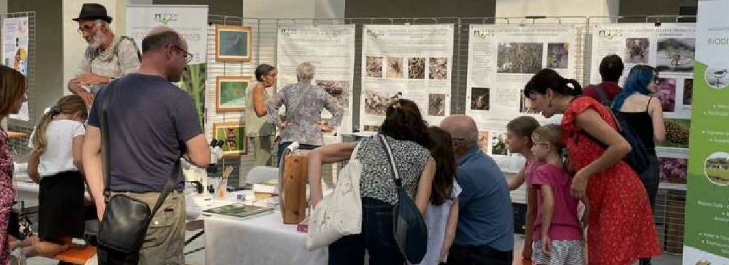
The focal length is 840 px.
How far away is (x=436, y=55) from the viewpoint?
7141 mm

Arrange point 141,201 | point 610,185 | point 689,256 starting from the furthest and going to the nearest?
point 689,256 > point 610,185 > point 141,201

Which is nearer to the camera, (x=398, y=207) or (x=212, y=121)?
(x=398, y=207)

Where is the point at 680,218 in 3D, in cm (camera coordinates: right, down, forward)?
(242, 66, 651)

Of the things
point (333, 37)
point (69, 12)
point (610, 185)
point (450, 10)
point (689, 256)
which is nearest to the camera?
point (610, 185)

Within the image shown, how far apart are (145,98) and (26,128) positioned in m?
13.7

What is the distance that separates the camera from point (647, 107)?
540 centimetres

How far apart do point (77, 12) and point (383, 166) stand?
7250 mm

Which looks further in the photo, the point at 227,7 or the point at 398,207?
the point at 227,7

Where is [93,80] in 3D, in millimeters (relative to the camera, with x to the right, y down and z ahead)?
(-1745, -333, 5343)

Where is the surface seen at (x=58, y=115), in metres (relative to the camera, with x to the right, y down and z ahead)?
(-1.64, -0.09, 4.42)

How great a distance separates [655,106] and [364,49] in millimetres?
2922

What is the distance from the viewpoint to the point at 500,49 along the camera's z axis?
266 inches

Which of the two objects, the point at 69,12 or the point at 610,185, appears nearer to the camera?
the point at 610,185

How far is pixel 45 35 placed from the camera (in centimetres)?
1704

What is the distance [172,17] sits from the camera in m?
8.00

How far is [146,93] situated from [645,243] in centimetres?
238

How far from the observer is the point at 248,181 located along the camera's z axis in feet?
17.7

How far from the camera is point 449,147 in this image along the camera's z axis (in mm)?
3616

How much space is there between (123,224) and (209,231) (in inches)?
31.0

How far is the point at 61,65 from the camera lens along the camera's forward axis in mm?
16959

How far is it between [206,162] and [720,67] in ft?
11.5

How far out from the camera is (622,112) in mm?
5476
